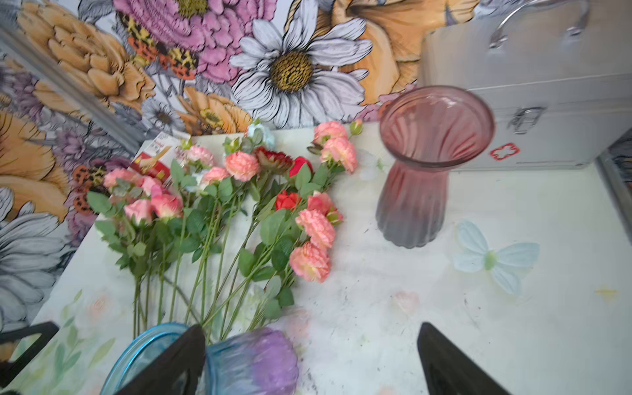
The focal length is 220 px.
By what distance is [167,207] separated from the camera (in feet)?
1.661

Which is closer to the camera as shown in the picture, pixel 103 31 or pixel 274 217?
pixel 274 217

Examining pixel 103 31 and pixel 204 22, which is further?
pixel 103 31

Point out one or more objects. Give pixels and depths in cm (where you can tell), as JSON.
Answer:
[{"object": "pink-grey glass vase", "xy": [420, 171]}, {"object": "blooms", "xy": [240, 165], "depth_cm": 45.1}]

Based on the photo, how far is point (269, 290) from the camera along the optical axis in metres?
0.362

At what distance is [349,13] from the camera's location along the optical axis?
0.383 metres

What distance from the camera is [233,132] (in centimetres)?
68.5

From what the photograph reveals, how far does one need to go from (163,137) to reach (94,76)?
196 mm

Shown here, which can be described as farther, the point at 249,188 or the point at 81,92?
the point at 81,92

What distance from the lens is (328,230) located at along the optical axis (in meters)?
0.354

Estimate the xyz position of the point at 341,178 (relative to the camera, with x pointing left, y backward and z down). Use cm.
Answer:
(-6.8, -47.9, -5.5)

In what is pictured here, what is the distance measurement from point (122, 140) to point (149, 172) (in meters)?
0.261

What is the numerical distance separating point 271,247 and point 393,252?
218 mm

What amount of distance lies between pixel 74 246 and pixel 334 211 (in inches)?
29.07

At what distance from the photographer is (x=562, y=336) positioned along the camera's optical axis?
0.278 meters

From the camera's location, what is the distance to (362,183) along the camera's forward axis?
459 mm

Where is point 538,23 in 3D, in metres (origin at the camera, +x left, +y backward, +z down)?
(-0.320, -0.310, -0.240)

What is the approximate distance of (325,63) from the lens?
46.3 cm
